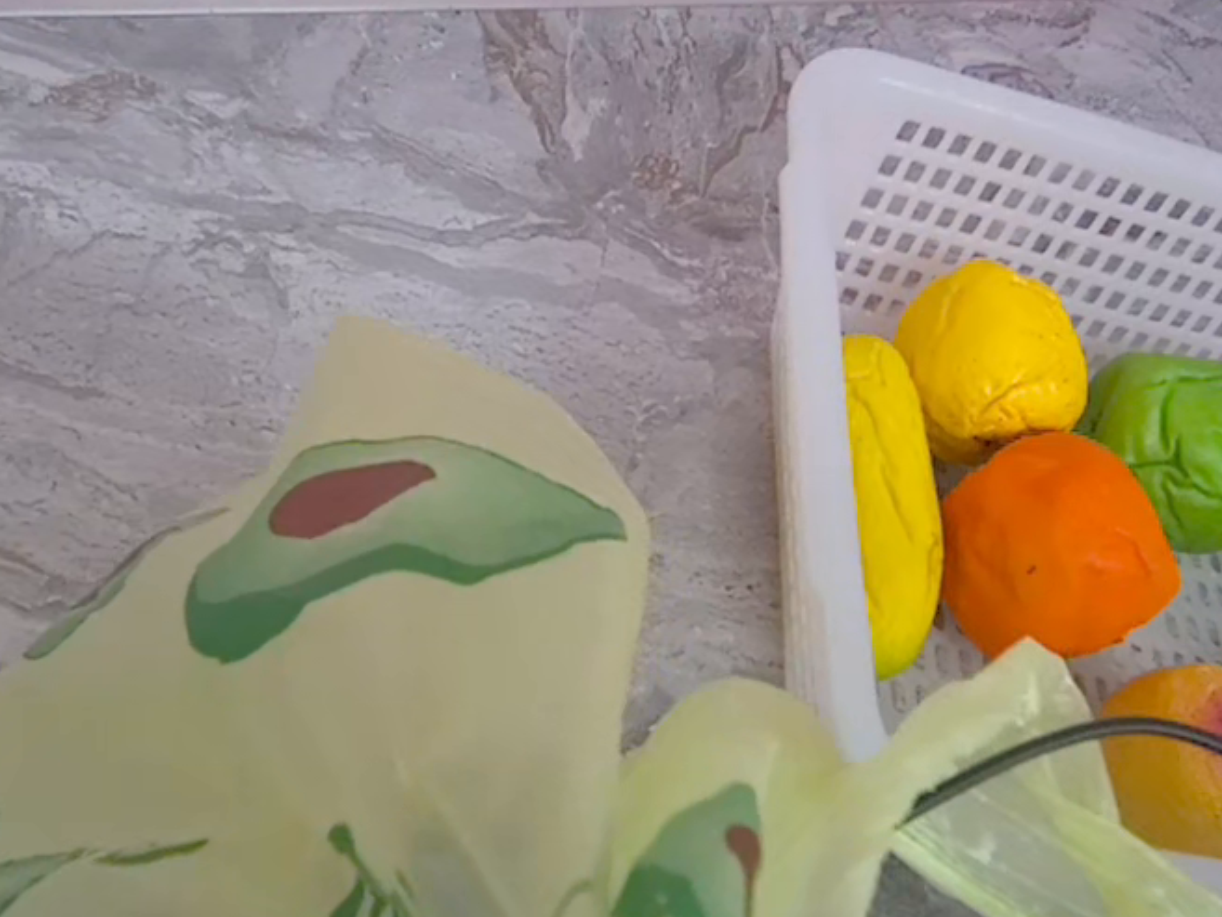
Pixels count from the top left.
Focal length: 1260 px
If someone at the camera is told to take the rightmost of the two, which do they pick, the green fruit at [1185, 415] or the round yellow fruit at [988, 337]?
the green fruit
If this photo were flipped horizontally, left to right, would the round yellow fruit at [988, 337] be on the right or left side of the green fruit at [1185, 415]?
right
